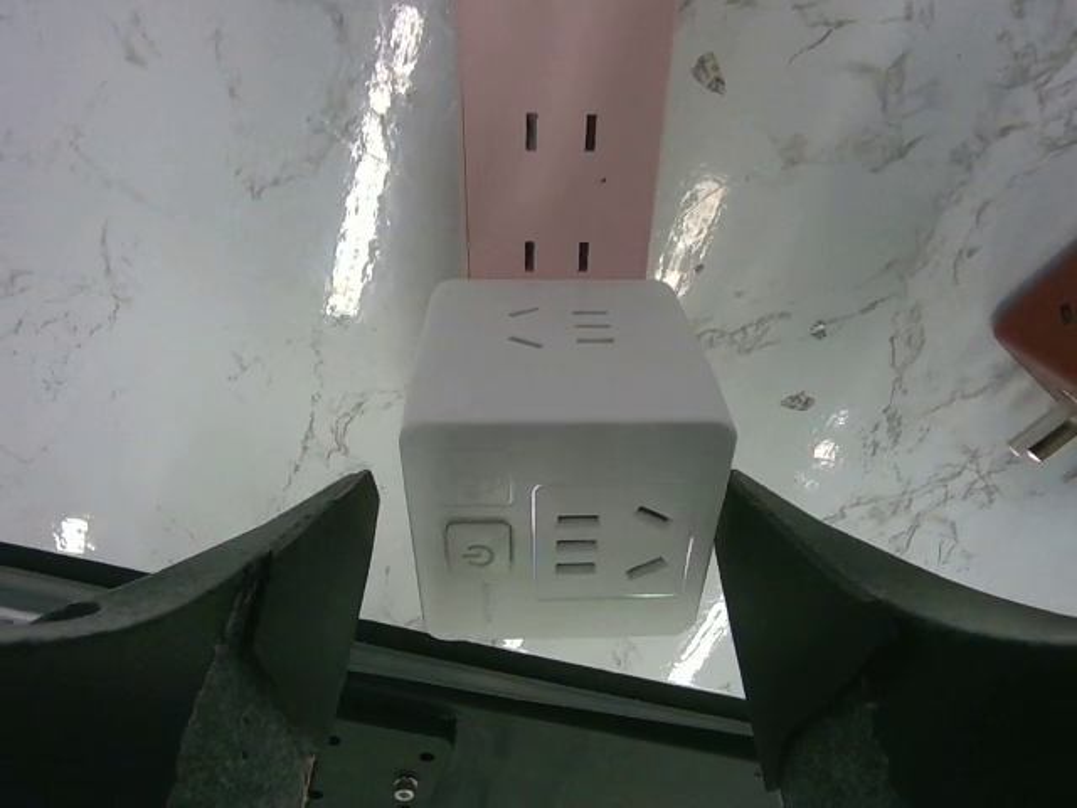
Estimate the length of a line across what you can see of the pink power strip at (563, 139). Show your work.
Real size ≈ 4.2 cm
Endpoints: (463, 139), (660, 139)
Size in pixels = 660 - 463 = 197 px
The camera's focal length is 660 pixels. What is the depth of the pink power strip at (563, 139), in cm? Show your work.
Depth = focal length · real size / size in pixels = 660 · 4.2 / 197 = 14.1 cm
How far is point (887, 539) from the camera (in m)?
0.245
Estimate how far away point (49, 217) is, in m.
0.178
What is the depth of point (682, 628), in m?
0.138
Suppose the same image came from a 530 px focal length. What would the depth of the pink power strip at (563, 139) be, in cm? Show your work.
Depth = focal length · real size / size in pixels = 530 · 4.2 / 197 = 11.3 cm
